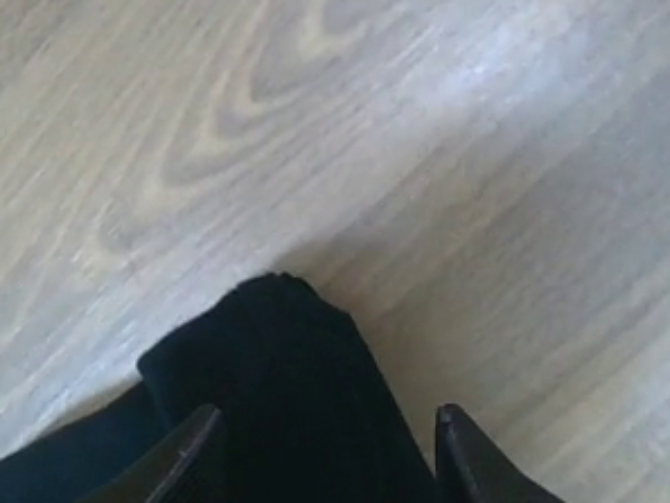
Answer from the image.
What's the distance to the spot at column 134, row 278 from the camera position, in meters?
0.212 m from the camera.
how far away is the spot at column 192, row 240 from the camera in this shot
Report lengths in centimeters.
The depth is 20.9 cm.
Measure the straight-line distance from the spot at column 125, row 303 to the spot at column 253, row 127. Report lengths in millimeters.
Somewhere around 52 mm.
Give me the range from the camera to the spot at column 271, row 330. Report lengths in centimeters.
Roughly 19.6 cm.
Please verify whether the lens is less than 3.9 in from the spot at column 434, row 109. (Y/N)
N
